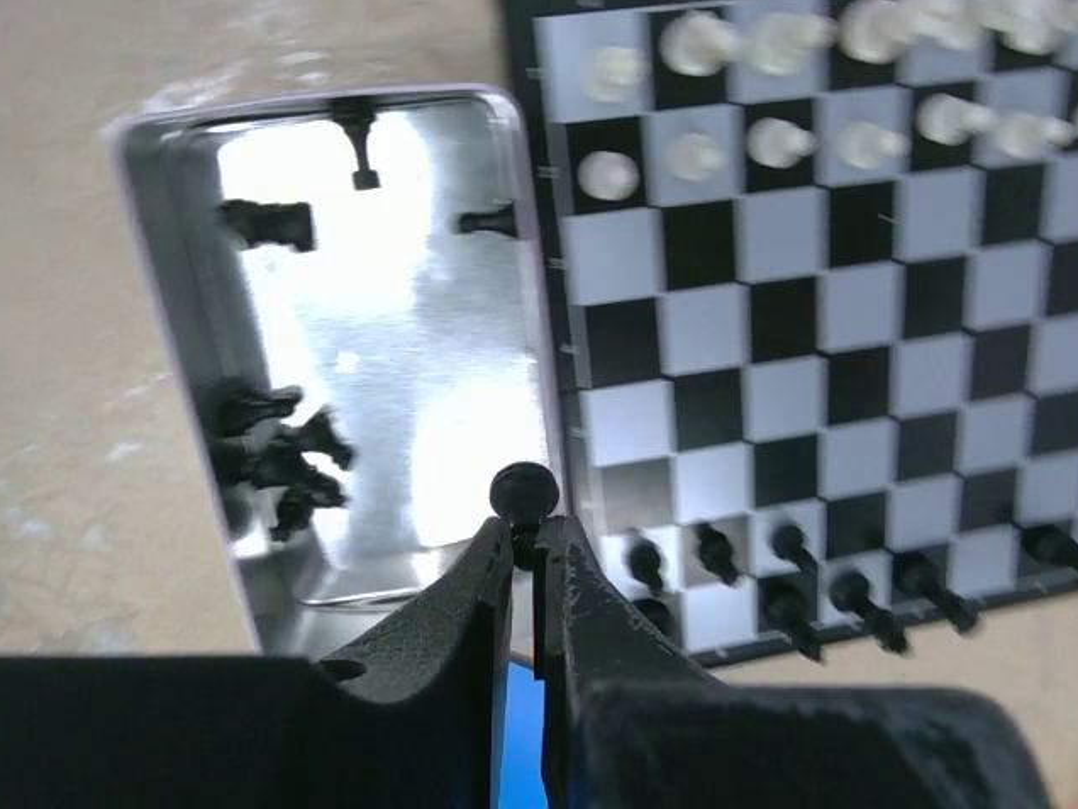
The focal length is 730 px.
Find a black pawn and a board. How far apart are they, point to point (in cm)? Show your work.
Black pawn: at (848, 587), depth ≈ 31.6 cm
Board: at (868, 343), depth ≈ 28.9 cm
Difference across the image ≈ 10.4 cm
Depth difference = 31.6 − 28.9 = 2.7 cm
Straight-line distance = √(difference across the image² + depth difference²) = √(10.4² + 2.7²) = 10.7 cm
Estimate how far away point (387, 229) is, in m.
0.262
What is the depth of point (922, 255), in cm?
28.0
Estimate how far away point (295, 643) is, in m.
0.285
